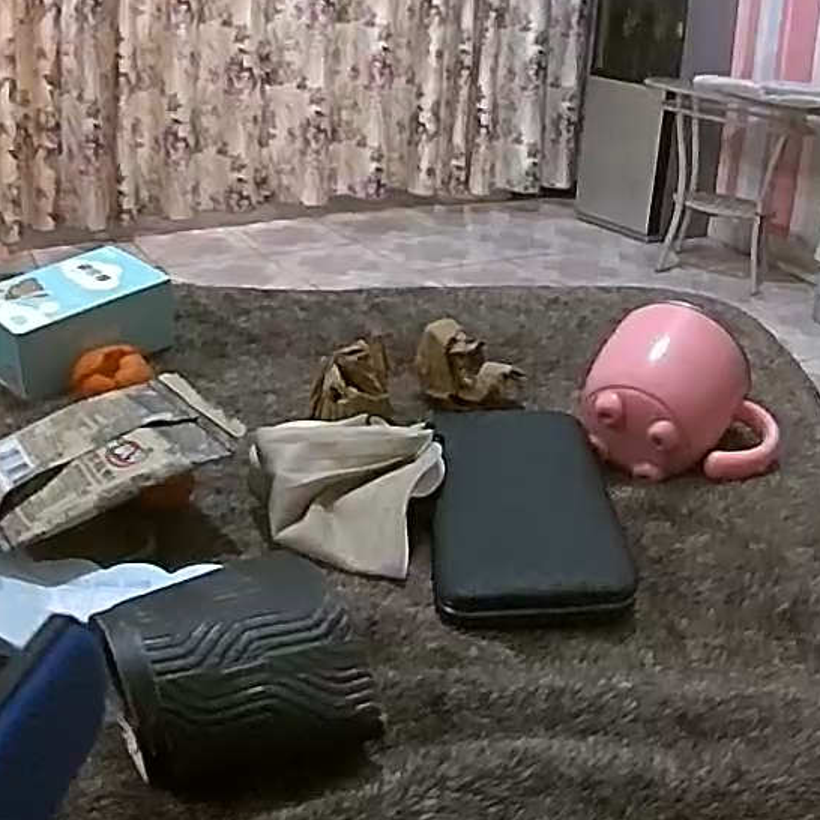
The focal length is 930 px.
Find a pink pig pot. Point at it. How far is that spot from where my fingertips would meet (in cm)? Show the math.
Where the fingertips would meet: at (486, 601), depth ≈ 12.9 cm
Pink pig pot: at (667, 397), depth ≈ 44.8 cm
Ahead = object depth - fingertip depth = 44.8 - 12.9 = 31.9 cm
Right of the fingertips ≈ 9.1 cm
Down from the fingertips ≈ -1.1 cm
Straight-line distance = √(ahead² + right² + down²) = √(31.9² + 9.1² + (-1.1)²) = 33.2 cm
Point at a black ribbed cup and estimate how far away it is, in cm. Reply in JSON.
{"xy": [239, 690], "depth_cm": 24.7}
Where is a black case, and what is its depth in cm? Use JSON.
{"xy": [532, 517], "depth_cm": 39.6}
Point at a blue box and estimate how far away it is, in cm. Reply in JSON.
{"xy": [74, 314], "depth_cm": 48.8}
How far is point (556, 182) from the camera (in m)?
3.323
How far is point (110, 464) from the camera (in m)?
0.365
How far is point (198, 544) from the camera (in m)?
0.385
